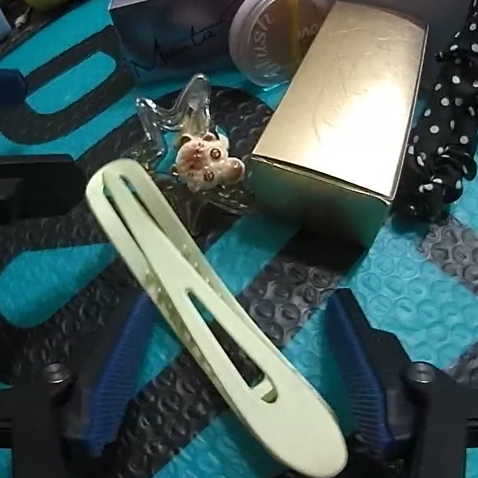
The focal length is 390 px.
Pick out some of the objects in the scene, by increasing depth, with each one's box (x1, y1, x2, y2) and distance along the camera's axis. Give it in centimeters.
- gold box: [250, 2, 427, 246], 11.4 cm
- clear bear hair claw: [129, 74, 253, 235], 12.8 cm

